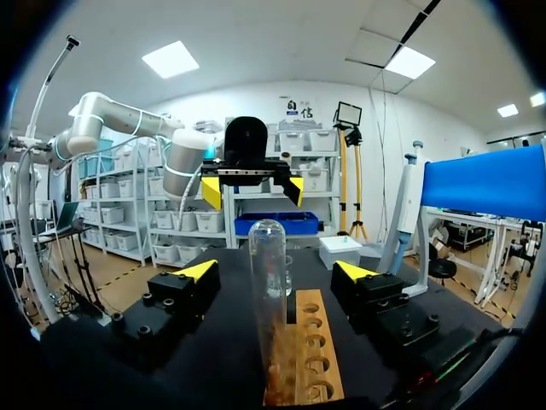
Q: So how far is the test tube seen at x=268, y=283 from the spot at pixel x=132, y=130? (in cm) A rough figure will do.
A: around 69cm
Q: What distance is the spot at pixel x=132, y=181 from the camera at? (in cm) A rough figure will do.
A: around 190cm
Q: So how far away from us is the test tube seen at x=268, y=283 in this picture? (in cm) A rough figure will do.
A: around 9cm
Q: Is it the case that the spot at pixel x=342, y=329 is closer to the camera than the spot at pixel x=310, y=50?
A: yes
